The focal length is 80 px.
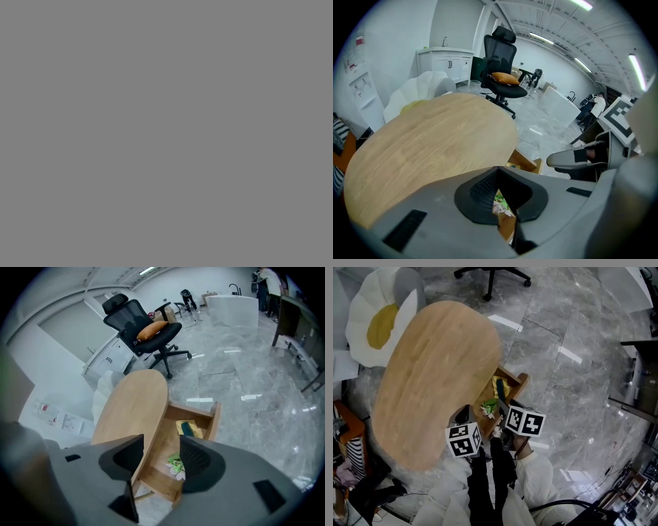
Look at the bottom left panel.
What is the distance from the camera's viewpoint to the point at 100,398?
103.8 centimetres

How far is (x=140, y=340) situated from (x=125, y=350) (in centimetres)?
89.9

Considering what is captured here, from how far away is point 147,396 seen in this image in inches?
12.18

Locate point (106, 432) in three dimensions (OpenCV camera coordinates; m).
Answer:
(-0.309, 0.191, 0.355)

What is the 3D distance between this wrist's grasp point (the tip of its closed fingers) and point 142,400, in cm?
22.7

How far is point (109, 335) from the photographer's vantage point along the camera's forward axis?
1.566m

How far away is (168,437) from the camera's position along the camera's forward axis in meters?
0.301

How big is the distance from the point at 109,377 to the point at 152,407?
962 millimetres

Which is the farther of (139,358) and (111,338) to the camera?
(139,358)

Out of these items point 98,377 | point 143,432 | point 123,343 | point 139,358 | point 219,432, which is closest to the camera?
point 143,432

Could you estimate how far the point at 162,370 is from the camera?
1059 millimetres

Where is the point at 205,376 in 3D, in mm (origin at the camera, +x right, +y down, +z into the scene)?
(441, -225, 701)

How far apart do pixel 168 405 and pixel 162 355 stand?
0.888 m

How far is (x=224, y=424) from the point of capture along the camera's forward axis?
458 millimetres

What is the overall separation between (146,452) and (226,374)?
2.868 ft

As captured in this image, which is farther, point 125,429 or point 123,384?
point 123,384

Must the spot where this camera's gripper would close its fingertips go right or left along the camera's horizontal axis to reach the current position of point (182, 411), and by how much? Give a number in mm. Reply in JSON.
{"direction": "right", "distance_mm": 95}

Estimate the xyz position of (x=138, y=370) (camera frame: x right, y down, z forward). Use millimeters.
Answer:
(-481, -594, 1492)

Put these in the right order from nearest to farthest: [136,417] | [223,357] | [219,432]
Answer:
[136,417], [219,432], [223,357]

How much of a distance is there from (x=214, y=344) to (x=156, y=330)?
0.791 metres

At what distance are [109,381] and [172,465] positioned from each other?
1.126 meters

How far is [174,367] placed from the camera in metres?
0.969

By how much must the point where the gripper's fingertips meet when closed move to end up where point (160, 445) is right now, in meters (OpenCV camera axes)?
(0.003, 0.147, 0.192)

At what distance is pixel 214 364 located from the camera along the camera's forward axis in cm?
70.0

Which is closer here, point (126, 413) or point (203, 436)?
point (203, 436)

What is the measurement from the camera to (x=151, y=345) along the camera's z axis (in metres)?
0.597

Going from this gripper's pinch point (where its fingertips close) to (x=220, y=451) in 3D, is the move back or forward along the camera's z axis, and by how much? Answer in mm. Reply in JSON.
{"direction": "back", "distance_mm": 61}
